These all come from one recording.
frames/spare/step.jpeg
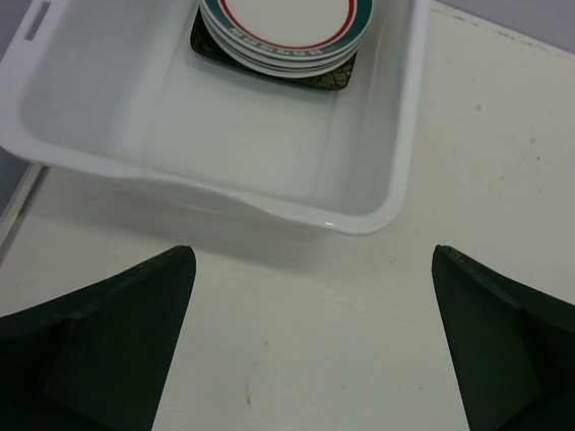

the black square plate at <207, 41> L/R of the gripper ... Left.
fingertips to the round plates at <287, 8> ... 39 centimetres.
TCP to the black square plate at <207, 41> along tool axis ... 34 centimetres.
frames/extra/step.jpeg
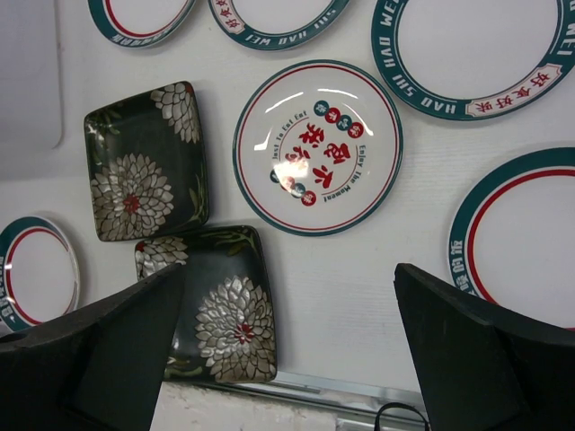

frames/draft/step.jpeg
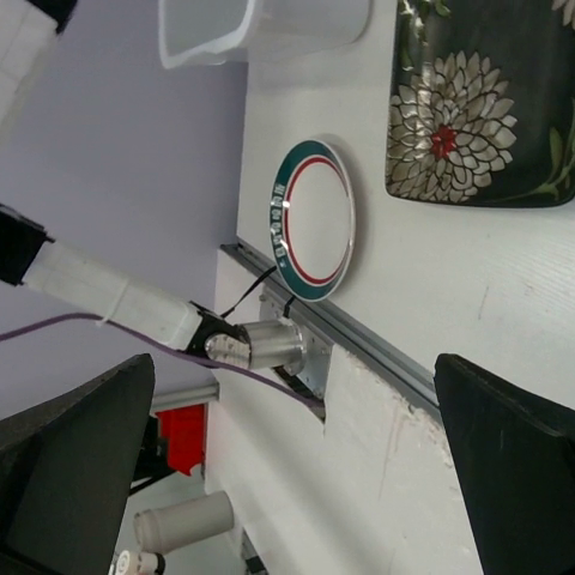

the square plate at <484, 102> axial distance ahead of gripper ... 27 centimetres.
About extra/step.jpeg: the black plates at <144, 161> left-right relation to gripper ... Left.
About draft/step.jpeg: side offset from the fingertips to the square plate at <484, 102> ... Right 15 centimetres.
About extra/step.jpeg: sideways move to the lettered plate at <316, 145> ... Right 3 centimetres.
